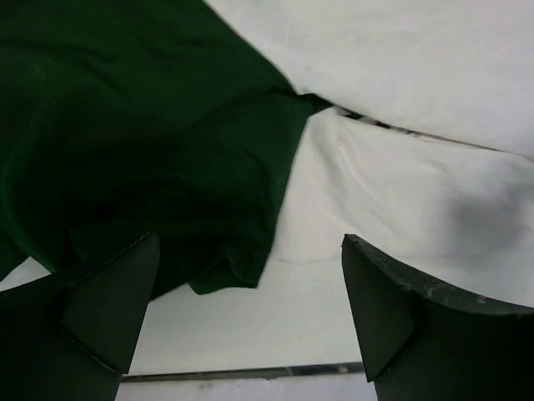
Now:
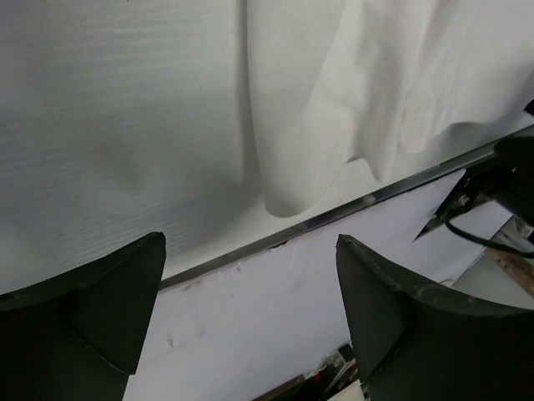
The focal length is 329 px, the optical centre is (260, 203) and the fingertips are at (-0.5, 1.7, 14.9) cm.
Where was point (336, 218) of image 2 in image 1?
[315, 373]
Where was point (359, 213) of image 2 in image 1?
[333, 377]
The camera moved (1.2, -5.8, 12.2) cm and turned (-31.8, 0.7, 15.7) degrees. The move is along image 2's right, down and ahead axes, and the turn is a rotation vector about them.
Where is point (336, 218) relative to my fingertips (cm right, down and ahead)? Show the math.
Same point in image 1: (315, 373)
Lens distortion: small
Corrected for the turn = (315, 373) rotated by (31.8, -0.7, -15.7) degrees = (321, 161)
Parallax in y = 161 − 218 = -57 px
Pixels from centre = 161 − 203 = -42 px
Depth = (focal length × move down − pixels from centre × move ahead) ÷ parallax = (329 × (-5.8) − (-42) × 12.2) ÷ (-57) = (-1908.2 − (-512.4)) ÷ (-57) = -1395.8 ÷ (-57) = 24.5 cm
Right of the camera = (x − centre x) × depth ÷ focal length = (336 − 260) × 24.5 ÷ 329 = 5.7 cm
Down from the camera = (y − centre y) × depth ÷ focal length = (218 − 203) × 24.5 ÷ 329 = 1.1 cm
Offset = (right, down, depth) − fingertips = (5.7, 1.1, 24.5) − (-0.5, 1.7, 14.9) = (6.2, -0.6, 9.6) cm
Is that point where the fingertips would close? no
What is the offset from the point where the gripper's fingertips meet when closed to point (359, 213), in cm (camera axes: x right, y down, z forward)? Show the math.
Same point in image 1: (333, 377)
Lens distortion: small
Corrected for the turn = (333, 377) rotated by (31.8, -0.7, -15.7) degrees = (338, 160)
Parallax in y = 160 − 213 = -53 px
Pixels from centre = 160 − 203 = -43 px
Depth = (focal length × move down − pixels from centre × move ahead) ÷ parallax = (329 × (-5.8) − (-43) × 12.2) ÷ (-53) = (-1908.2 − (-524.6)) ÷ (-53) = -1383.6 ÷ (-53) = 26.1 cm
Right of the camera = (x − centre x) × depth ÷ focal length = (359 − 260) × 26.1 ÷ 329 = 7.9 cm
Down from the camera = (y − centre y) × depth ÷ focal length = (213 − 203) × 26.1 ÷ 329 = 0.8 cm
Offset = (right, down, depth) − fingertips = (7.9, 0.8, 26.1) − (-0.5, 1.7, 14.9) = (8.4, -0.9, 11.2) cm
Is that point where the fingertips would close? no
